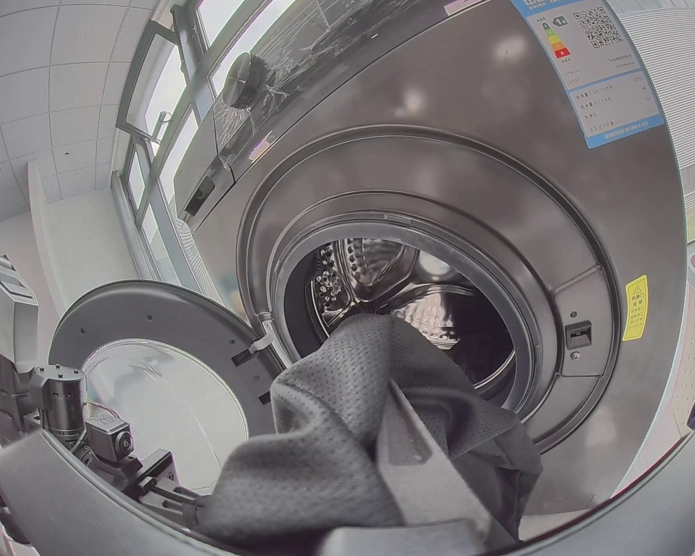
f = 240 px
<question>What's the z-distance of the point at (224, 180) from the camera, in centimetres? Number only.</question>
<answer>26.0</answer>
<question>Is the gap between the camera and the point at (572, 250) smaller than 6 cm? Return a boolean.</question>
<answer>false</answer>
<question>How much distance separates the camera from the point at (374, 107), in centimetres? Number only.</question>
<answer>14.2</answer>
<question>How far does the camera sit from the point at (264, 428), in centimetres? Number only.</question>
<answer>34.5</answer>
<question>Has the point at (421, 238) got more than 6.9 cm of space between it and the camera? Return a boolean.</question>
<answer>true</answer>
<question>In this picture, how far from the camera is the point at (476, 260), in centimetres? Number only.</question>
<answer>15.8</answer>
